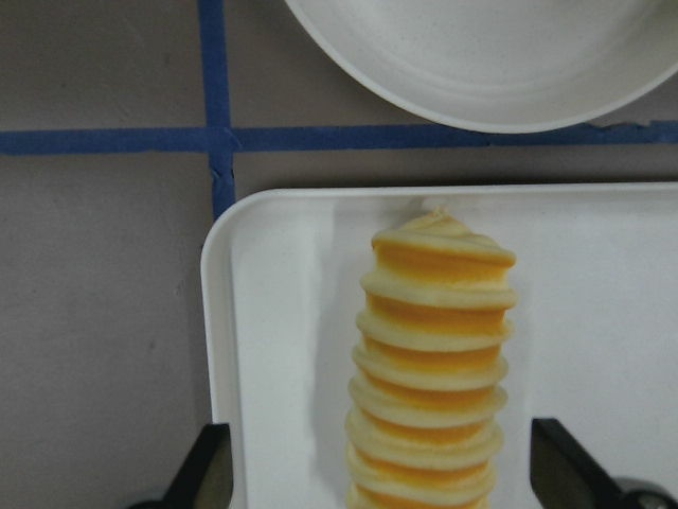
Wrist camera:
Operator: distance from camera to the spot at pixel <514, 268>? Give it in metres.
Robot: About 0.224 m
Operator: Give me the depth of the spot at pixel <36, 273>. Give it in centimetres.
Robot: About 21.5 cm
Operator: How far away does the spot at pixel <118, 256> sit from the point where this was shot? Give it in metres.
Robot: About 0.215 m
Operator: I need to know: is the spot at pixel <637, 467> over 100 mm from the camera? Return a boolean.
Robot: True
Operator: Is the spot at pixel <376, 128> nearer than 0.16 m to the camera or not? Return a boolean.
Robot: False
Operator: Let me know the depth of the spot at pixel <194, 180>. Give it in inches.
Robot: About 8.3 in
